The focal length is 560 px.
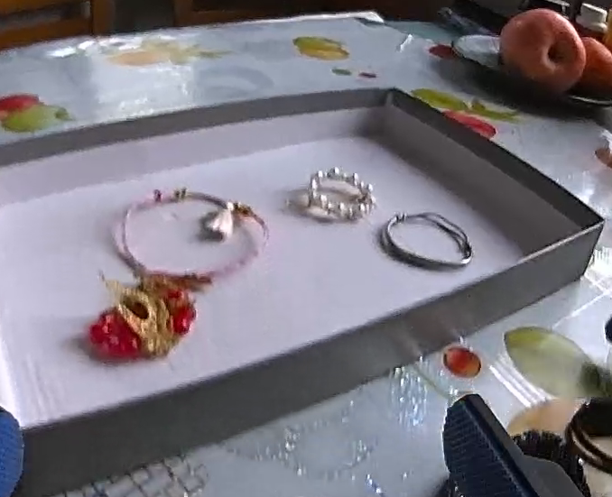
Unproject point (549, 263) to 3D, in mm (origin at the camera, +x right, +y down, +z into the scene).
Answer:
(115, 7, 244)

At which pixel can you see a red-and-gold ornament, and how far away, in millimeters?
(143, 325), 201 millimeters

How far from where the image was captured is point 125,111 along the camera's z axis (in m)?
0.396

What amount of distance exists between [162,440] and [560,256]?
0.636 feet

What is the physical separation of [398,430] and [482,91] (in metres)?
0.430

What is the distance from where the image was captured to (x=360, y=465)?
17.9cm

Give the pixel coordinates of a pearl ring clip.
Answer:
(332,196)

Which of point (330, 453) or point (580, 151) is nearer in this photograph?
point (330, 453)

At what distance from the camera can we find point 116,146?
0.972 feet

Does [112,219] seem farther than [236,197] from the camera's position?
No

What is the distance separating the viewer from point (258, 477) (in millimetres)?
170

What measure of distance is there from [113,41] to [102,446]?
1.680 feet

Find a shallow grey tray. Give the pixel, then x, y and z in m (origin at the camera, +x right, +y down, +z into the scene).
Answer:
(497, 293), at (0.082, 0.019, 0.227)

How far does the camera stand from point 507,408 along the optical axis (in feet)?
0.676

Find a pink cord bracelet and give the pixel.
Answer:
(192, 236)

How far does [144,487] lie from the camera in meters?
0.160

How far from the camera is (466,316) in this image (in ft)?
0.730

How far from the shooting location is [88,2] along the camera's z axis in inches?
43.98

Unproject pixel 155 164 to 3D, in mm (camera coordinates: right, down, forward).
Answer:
(-87, -50, 315)

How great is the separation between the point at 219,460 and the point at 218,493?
1.3 cm

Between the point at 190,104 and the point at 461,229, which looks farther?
the point at 190,104

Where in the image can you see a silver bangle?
(427, 239)
